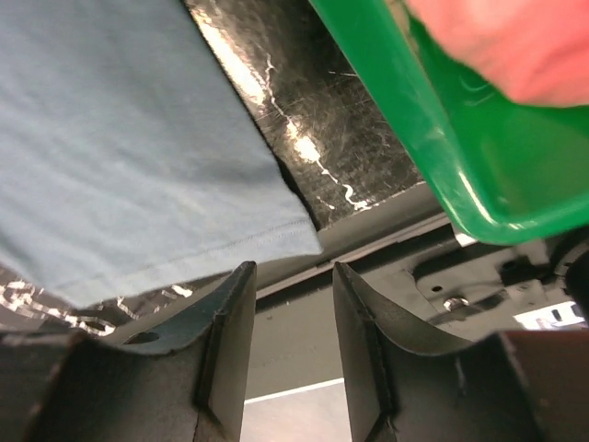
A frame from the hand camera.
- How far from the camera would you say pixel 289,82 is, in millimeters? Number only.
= 140
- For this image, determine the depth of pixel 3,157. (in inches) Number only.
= 6.9
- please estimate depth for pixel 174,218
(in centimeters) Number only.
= 19.8
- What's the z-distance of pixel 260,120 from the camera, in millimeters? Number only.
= 152
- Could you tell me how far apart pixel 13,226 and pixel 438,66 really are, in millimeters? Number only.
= 242
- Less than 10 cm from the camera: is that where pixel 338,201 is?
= No
